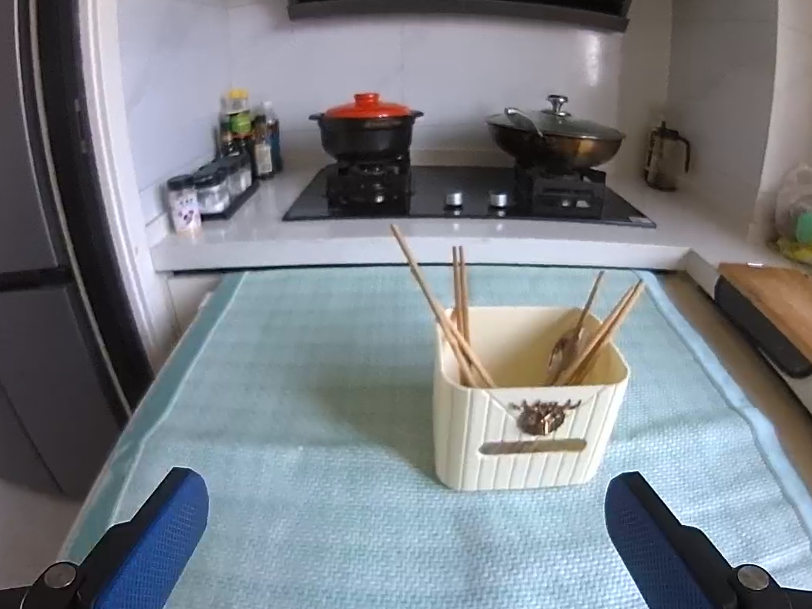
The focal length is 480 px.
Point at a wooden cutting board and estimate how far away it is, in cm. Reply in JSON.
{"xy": [786, 292], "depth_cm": 59.1}
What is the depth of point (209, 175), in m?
0.87
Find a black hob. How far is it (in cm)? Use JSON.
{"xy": [392, 188], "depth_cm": 99.3}
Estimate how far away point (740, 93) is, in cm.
78.7
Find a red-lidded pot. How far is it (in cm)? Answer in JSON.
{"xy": [367, 129], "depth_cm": 92.1}
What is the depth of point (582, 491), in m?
0.42
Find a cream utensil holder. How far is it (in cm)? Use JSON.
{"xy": [516, 435], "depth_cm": 38.6}
